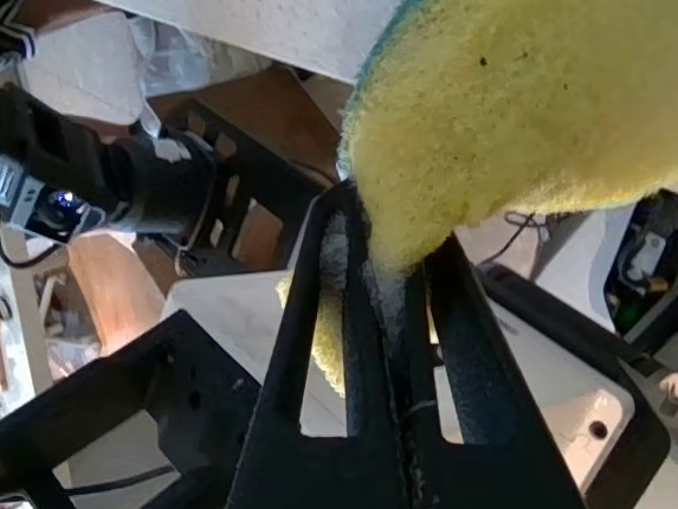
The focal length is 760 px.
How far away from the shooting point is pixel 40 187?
1.708 ft

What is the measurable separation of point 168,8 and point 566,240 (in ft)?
2.506

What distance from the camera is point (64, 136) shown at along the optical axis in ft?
1.855

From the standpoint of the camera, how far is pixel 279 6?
0.560m

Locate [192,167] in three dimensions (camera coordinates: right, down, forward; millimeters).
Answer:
(-132, -79, 680)

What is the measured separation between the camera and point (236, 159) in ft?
2.260

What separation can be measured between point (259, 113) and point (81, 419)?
1.498 metres

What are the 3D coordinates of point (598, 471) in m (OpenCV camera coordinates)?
(0.159, 0.133, 0.480)

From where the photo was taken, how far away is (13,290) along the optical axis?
1.408 m

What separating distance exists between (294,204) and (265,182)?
42 millimetres

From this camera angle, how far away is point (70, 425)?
34.2cm

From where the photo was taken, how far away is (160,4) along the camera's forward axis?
2.220 feet

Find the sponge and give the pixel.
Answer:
(550, 51)

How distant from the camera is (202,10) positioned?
2.076 ft
